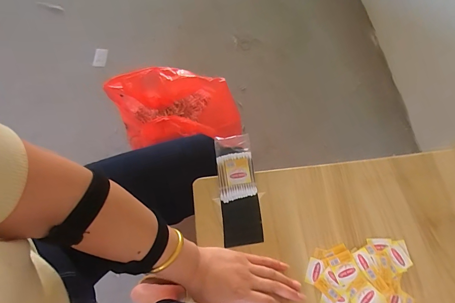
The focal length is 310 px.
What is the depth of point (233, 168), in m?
0.517
